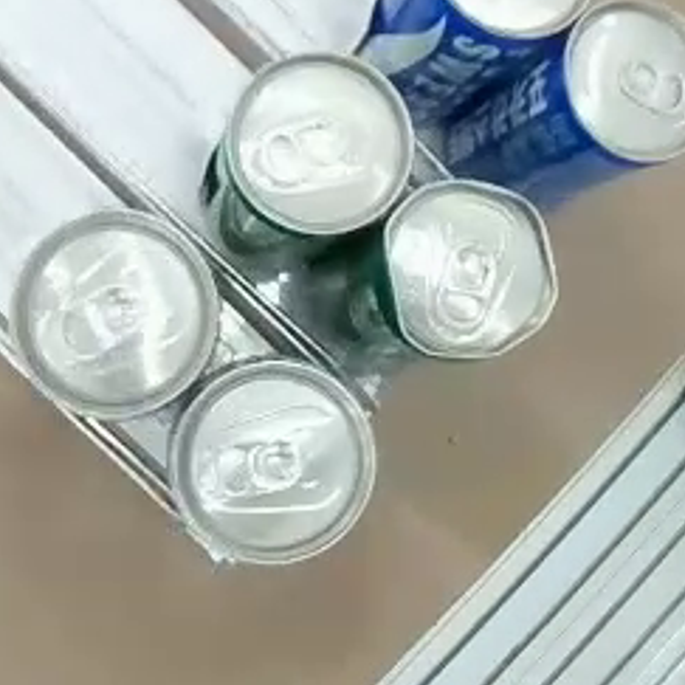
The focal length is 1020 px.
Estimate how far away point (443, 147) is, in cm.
40.5
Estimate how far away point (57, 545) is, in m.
0.395
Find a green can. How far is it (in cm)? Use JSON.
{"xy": [308, 167], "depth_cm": 26.7}
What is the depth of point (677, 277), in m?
0.446
